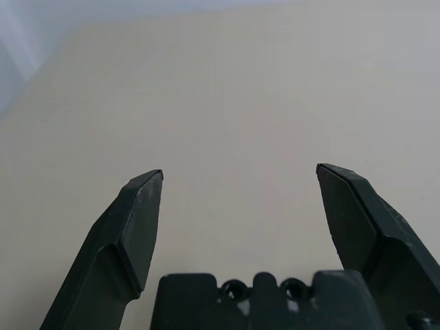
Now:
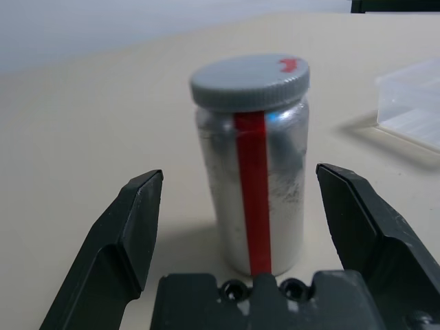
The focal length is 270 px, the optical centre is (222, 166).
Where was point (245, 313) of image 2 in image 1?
on the gripper
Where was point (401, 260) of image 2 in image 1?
on the gripper
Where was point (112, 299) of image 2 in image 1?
on the gripper
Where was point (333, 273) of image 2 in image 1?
on the gripper
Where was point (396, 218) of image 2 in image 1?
on the gripper
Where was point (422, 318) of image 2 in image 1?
on the gripper
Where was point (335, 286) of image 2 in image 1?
on the gripper
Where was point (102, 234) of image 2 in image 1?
on the gripper
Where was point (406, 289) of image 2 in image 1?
on the gripper
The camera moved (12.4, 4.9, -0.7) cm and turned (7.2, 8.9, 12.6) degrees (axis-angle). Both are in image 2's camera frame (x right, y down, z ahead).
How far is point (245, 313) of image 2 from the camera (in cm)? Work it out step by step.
Match in image 1: it moves with the camera, so can't triangulate
Depth by eye: about 5.4 cm
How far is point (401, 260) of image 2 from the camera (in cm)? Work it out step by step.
Match in image 1: it moves with the camera, so can't triangulate
Depth by eye: about 7.2 cm
